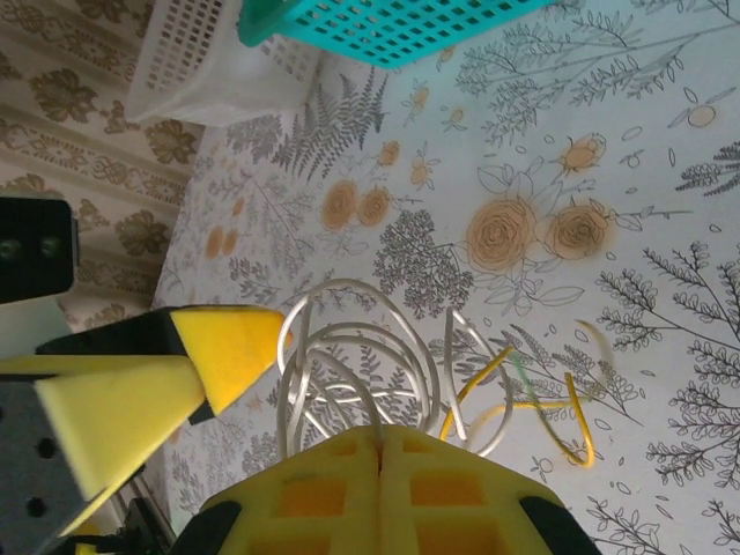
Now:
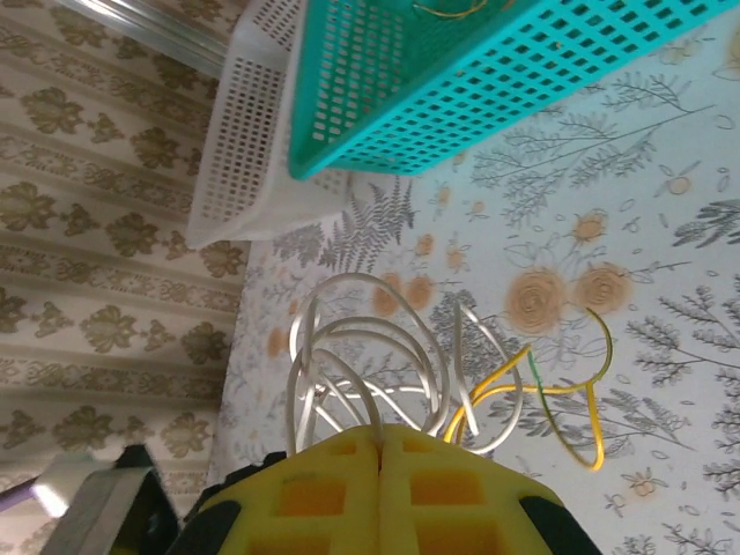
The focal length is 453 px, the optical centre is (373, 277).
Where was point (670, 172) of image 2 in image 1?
[694, 99]
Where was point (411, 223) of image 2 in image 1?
[378, 126]
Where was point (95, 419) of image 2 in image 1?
hidden
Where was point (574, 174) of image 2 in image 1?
[577, 87]
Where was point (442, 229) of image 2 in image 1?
[411, 137]
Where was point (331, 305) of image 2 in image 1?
[277, 209]
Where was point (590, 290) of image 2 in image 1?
[565, 230]
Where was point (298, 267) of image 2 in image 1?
[250, 163]
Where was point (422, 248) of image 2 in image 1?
[386, 156]
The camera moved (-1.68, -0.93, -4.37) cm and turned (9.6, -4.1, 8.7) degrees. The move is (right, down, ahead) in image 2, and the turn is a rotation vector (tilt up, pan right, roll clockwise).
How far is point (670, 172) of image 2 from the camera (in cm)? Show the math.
Match in image 1: (694, 99)
Lens distortion: small
With the camera's turn undone = (694, 99) rotated by (-9.6, 4.1, -8.7) degrees = (699, 127)
Parallax in y = 127 - 172 = -45 px
Pixels from centre = 127 - 277 = -150 px
Depth = (focal length × move down - pixels from centre × move ahead) / parallax = (453 × (-0.93) - (-150) × (-4.37)) / (-45) = (-421.29 - 655.5) / (-45) = -1076.79 / (-45) = 23.9 cm
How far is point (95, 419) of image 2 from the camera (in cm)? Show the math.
Match in image 1: hidden, so can't triangulate
Depth ≈ 61.9 cm
